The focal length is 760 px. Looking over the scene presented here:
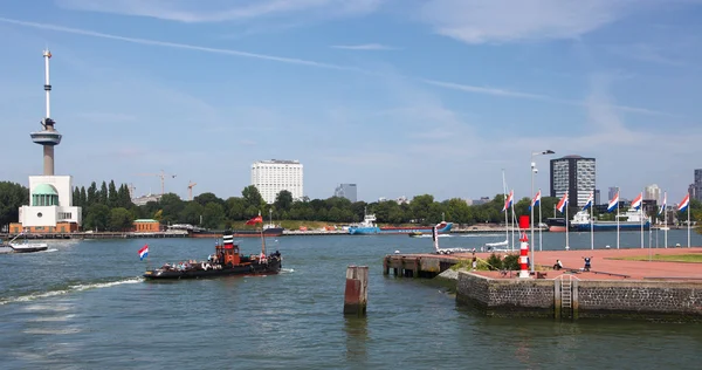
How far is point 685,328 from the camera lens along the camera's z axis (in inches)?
1350

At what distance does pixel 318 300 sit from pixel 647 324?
20570 millimetres

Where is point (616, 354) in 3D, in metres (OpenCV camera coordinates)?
(10.56, 6.73, 30.25)

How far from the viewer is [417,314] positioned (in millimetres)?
41656

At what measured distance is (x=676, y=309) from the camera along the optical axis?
35531 mm

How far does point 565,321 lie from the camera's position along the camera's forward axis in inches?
1437

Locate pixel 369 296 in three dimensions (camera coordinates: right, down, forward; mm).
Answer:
(1190, 7333, 49844)

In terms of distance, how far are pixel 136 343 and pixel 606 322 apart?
21.8m

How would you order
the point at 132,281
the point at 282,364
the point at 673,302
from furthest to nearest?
the point at 132,281
the point at 673,302
the point at 282,364

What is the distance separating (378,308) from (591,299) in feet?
40.9

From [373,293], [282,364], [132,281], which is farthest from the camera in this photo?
[132,281]

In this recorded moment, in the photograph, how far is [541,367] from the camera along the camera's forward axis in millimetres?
28766

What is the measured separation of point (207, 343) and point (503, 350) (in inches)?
510

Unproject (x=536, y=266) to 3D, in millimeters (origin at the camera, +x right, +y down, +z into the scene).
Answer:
(12384, 5430, 50719)

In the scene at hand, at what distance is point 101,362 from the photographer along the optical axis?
30078mm

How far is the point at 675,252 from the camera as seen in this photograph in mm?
69062

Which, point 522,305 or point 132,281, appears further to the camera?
point 132,281

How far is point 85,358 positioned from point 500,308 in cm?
1969

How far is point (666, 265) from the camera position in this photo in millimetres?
51125

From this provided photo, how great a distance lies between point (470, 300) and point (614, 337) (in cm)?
1002

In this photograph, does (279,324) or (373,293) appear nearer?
(279,324)

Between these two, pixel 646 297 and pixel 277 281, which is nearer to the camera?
pixel 646 297

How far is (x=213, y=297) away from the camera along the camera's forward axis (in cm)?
5038
